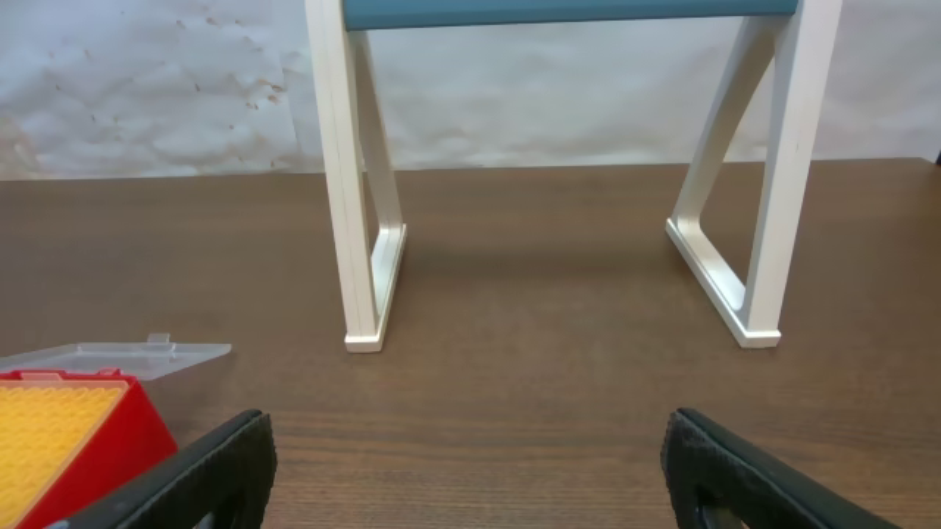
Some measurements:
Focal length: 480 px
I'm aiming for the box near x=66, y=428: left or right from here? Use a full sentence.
With the gripper as reference, the box near x=66, y=428 sits to the left.
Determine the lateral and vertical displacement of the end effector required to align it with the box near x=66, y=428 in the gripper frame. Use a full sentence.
To center the box near x=66, y=428 on the tool axis, the gripper moves 20.3 cm to the left and 11.0 cm down.
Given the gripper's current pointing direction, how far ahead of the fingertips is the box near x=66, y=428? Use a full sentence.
Along the tool axis, the box near x=66, y=428 sits beyond the tool tip by 9.6 cm.
